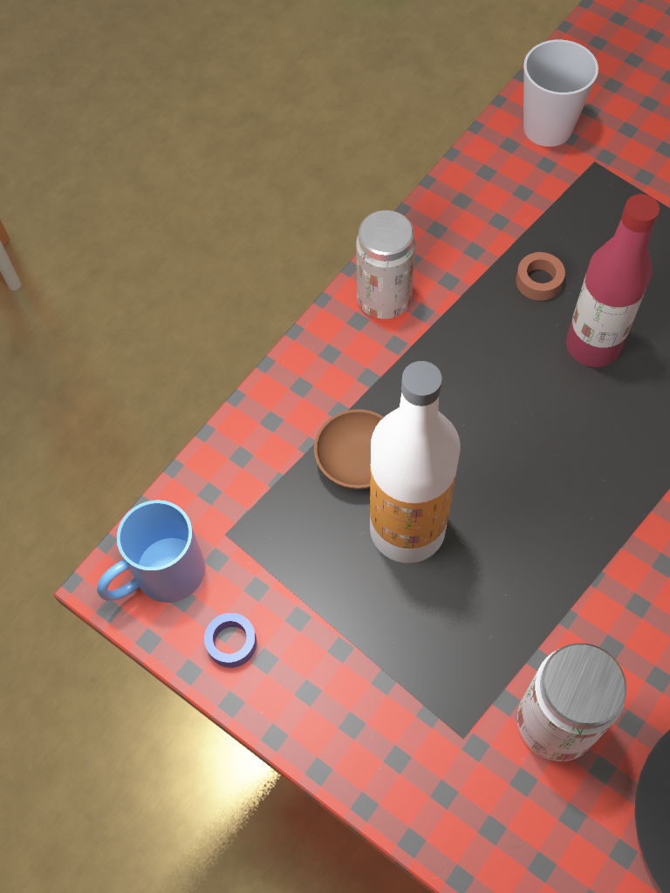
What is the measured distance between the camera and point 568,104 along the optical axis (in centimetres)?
123.2

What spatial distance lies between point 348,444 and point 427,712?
285 millimetres

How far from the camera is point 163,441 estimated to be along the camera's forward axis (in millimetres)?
2159

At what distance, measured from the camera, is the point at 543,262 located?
47.92 inches

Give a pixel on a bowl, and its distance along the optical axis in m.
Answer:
[346, 447], 1.132 m

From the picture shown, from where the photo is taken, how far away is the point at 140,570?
99.2cm

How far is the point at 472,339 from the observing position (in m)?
1.191

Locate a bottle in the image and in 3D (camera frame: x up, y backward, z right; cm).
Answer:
(413,470), at (-2.0, -90.1, 6.4)

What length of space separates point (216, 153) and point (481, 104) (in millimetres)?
623

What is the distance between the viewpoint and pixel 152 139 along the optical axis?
8.210ft

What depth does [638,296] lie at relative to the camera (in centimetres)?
106.1

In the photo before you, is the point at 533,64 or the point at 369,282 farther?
the point at 533,64

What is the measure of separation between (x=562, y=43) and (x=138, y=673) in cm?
127.5

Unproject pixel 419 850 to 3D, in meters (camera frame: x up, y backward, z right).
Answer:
(-0.356, -0.961, 0.074)

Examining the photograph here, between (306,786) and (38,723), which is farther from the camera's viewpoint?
(38,723)

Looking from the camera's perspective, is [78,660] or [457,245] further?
[78,660]

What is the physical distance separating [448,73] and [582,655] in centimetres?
198.2

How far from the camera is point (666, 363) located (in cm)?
117.2

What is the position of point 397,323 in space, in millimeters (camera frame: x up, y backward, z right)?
(136, -1203, 69)
